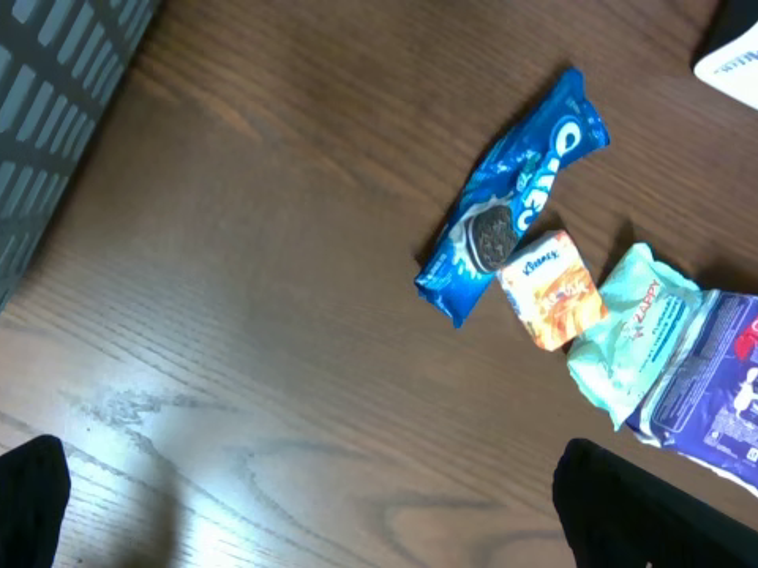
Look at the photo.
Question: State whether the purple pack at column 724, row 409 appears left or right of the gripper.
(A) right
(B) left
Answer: (A)

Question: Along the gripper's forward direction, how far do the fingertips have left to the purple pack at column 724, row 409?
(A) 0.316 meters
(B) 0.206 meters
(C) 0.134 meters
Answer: (B)

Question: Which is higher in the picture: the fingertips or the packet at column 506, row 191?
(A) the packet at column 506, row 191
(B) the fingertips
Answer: (A)

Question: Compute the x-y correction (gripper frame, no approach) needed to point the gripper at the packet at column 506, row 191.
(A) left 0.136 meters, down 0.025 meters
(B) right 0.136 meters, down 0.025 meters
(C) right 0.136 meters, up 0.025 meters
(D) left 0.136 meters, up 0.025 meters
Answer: (B)

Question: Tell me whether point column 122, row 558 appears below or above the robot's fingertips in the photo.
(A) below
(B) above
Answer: (A)

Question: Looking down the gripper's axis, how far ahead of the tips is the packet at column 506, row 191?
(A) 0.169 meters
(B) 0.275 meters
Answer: (B)

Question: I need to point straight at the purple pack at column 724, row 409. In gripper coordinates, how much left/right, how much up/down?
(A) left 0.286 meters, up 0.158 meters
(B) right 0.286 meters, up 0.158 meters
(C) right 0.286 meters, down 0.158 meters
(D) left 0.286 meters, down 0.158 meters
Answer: (C)

